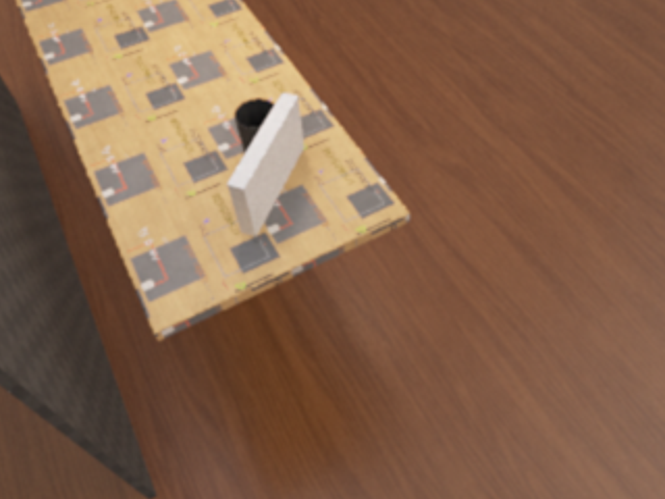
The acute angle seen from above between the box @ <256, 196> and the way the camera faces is 24°.
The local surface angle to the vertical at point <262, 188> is 0°.
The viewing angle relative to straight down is 35°.
